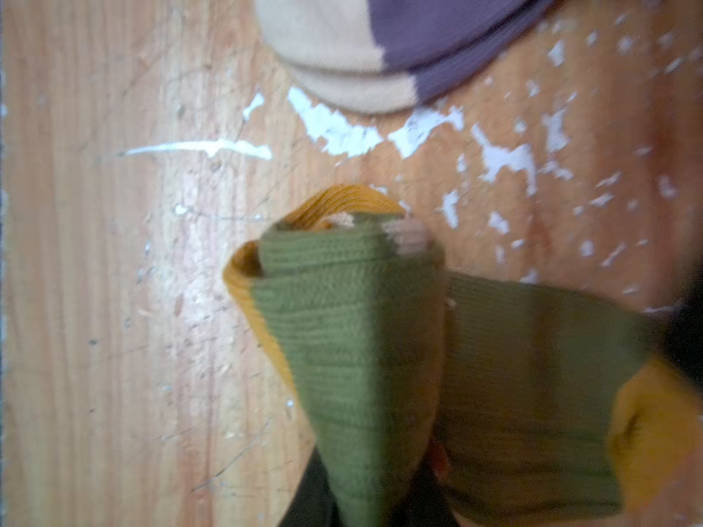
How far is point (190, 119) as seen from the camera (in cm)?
11.0

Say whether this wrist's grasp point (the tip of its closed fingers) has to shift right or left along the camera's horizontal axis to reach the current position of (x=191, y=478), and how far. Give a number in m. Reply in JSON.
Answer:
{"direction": "left", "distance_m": 0.062}

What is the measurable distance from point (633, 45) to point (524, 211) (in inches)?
3.53

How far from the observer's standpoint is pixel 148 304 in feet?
0.363

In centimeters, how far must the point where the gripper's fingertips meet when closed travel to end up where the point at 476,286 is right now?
6.6

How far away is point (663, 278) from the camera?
130 mm

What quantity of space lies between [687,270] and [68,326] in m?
0.258

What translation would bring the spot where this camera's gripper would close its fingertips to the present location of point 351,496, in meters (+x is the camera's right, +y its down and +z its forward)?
(-0.004, -0.002, -0.033)

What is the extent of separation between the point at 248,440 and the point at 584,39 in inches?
8.30

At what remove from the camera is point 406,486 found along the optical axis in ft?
0.203

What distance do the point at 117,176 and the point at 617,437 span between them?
0.733ft

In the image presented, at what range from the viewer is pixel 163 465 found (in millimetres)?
113

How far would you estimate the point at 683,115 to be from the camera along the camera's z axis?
128mm

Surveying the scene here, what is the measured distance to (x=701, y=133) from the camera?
12.9cm

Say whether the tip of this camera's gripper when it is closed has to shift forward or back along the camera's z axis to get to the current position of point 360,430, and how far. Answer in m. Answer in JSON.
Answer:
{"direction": "back", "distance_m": 0.036}

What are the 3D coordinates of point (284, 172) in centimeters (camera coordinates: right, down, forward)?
(-2.5, -3.3, 11.3)

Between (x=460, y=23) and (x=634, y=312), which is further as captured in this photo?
(x=634, y=312)

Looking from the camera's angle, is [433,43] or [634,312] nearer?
[433,43]

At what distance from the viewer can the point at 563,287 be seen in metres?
0.125

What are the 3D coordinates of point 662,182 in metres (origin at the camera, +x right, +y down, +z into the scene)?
(0.145, -0.035, 0.128)

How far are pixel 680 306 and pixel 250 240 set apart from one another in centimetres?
19.5

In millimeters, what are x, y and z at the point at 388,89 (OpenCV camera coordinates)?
(14, -60, 107)

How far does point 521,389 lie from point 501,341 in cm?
2.1

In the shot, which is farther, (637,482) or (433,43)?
(637,482)

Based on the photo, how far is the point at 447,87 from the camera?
113 mm
